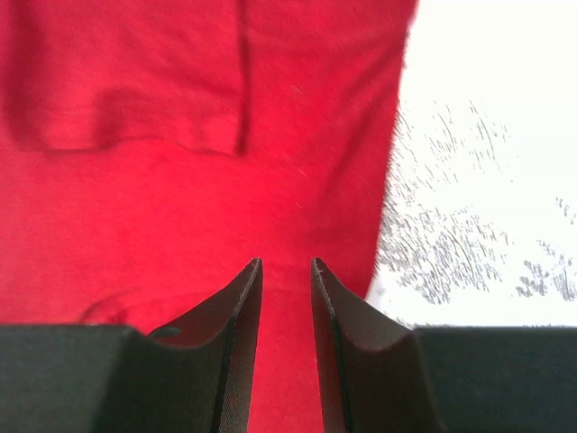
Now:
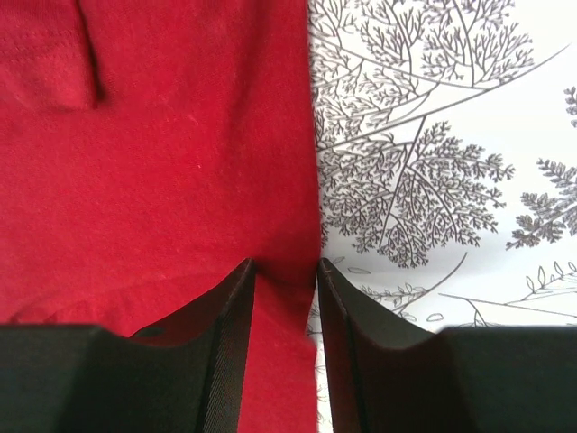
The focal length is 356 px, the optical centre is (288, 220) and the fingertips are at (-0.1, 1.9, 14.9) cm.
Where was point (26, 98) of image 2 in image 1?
[193, 143]
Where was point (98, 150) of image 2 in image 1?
[224, 184]
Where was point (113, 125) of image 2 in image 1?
[241, 169]
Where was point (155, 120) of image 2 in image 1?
[275, 170]
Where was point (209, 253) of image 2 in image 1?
[284, 272]
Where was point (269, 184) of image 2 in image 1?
[344, 226]
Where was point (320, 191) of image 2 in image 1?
[379, 237]
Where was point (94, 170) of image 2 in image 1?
[216, 196]
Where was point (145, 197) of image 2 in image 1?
[247, 222]
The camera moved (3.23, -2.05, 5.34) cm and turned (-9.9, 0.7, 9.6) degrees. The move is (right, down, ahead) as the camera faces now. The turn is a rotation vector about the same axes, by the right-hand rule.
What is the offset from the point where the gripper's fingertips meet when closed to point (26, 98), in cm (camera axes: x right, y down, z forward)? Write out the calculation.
Same point in image 1: (193, 143)
Lens distortion: small
Without the rotation = (193, 143) rotated by (9.9, -0.7, -9.6) degrees = (166, 94)
Shift in x = 166 - 26 = 140 px
Pixels from centre = 166 - 288 = -122 px
Depth = (focal length * move right - pixels from centre * move ahead) / shift = (356 * 3.23 - (-122) * 5.34) / 140 = (1149.88 - (-651.48)) / 140 = 1801.36 / 140 = 12.9 cm
Right of the camera ~ -9.7 cm
Down from the camera ~ -4.5 cm
Offset = (right, down, depth) - fingertips = (-9.7, -4.5, 12.9) - (-0.1, 1.9, 14.9) = (-9.6, -6.4, -2.0) cm
Would the fingertips close on that exact spot? no
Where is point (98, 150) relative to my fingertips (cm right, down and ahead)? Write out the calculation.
Same point in image 1: (224, 184)
Lens distortion: small
Without the rotation = (224, 184) rotated by (9.9, -0.7, -9.6) degrees = (207, 132)
Shift in x = 207 - 98 = 109 px
Pixels from centre = 207 - 288 = -81 px
Depth = (focal length * move right - pixels from centre * move ahead) / shift = (356 * 3.23 - (-81) * 5.34) / 109 = (1149.88 - (-432.54)) / 109 = 1582.42 / 109 = 14.5 cm
Right of the camera = (x - centre x) * depth / focal length = (98 - 288) * 14.5 / 356 = -7.7 cm
Down from the camera = (y - centre y) * depth / focal length = (150 - 220) * 14.5 / 356 = -2.9 cm
Offset = (right, down, depth) - fingertips = (-7.7, -2.9, 14.5) - (-0.1, 1.9, 14.9) = (-7.6, -4.8, -0.4) cm
Would the fingertips close on that exact spot? no
